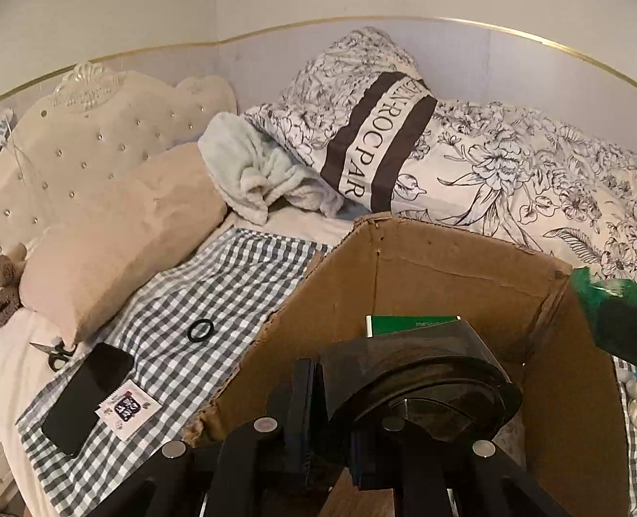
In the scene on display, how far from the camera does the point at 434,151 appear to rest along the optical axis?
443mm

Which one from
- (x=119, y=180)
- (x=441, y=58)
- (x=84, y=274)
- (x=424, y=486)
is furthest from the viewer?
(x=441, y=58)

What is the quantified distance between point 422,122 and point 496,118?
0.884 feet

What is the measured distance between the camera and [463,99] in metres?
0.954

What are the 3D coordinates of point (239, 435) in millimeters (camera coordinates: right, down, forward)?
(-21, 46, 67)

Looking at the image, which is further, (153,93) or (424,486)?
(153,93)

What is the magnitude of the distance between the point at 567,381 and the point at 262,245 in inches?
18.33

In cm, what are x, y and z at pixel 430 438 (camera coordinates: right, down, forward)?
(2.9, 4.6, 6.3)

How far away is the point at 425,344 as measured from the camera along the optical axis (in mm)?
83

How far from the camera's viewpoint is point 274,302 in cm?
40.7

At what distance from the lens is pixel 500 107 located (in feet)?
1.910

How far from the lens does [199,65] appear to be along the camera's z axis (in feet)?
4.130

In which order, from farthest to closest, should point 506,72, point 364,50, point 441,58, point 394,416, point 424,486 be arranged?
point 441,58 > point 506,72 > point 364,50 > point 394,416 > point 424,486

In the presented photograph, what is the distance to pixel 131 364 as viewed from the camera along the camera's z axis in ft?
1.015

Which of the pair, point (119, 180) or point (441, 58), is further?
point (441, 58)

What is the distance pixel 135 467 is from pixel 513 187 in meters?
0.635

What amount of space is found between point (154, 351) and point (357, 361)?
34.0 cm

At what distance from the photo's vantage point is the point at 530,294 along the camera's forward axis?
0.782 feet

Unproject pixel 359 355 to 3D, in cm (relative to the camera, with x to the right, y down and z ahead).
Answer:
(1.3, 3.0, 9.0)

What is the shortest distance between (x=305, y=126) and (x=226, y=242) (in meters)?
0.263

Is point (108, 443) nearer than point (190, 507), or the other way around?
point (190, 507)

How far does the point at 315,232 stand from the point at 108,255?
38.2 cm

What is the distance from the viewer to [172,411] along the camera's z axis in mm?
261
